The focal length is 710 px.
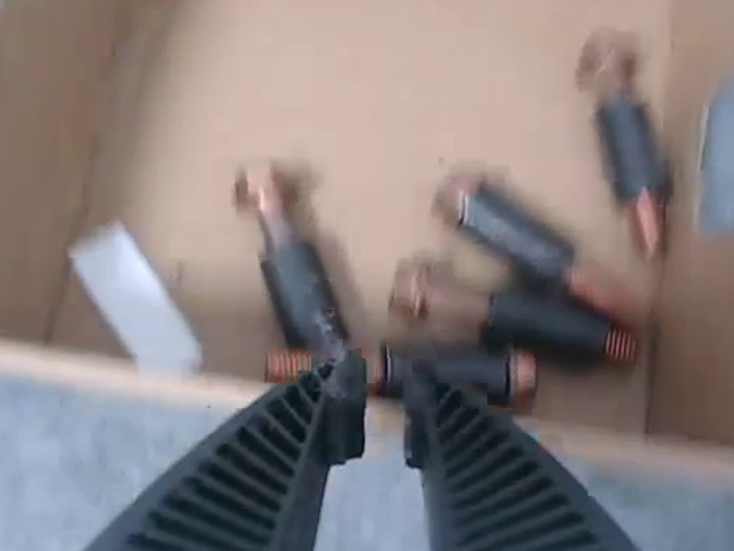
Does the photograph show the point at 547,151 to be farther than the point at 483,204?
Yes

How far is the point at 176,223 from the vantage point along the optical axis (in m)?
0.226

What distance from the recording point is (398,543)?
0.203 m

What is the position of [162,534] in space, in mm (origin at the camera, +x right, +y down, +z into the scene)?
(-24, 31, 89)

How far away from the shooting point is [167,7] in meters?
0.246

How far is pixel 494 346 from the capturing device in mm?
206

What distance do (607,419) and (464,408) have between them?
0.359 ft

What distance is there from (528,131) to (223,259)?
10.8 cm

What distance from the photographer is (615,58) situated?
0.238m

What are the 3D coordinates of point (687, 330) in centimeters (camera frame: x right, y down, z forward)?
(9.0, 1.6, 19.3)

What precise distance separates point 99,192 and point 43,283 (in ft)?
0.111

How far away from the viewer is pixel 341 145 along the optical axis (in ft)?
0.761

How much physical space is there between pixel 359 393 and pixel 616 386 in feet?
0.390

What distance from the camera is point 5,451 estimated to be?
213 mm

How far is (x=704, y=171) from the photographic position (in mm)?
201

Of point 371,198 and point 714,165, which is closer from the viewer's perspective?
point 714,165
